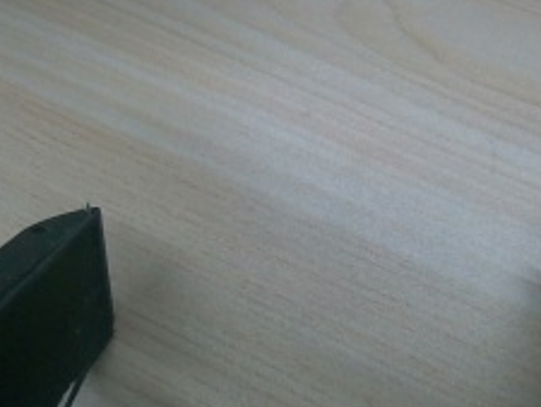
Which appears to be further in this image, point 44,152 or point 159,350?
point 44,152

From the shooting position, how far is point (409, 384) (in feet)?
0.30

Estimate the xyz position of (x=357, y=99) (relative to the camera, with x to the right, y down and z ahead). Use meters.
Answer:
(0.020, -0.024, 0.121)

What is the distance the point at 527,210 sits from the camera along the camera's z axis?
4.16 inches

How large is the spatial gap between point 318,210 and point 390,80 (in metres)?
0.04

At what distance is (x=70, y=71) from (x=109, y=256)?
0.169ft

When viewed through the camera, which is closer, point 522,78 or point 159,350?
point 159,350

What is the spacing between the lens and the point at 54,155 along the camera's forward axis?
11.8cm

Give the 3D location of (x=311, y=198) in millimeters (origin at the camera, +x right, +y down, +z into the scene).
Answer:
(9, -1, 110)

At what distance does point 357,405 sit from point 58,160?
0.08 m

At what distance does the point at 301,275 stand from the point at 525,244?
0.05m

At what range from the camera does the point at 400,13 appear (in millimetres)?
133

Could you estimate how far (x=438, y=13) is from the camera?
5.19 inches

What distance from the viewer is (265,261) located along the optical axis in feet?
0.34

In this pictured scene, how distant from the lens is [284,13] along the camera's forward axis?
135mm

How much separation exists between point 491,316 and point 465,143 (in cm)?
3.9

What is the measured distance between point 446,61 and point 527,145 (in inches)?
1.13

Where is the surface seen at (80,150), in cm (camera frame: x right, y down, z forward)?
(-4.2, -1.2, 11.9)

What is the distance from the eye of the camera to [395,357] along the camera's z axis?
0.309ft

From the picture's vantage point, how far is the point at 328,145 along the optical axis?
115 millimetres

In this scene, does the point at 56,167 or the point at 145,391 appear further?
the point at 56,167
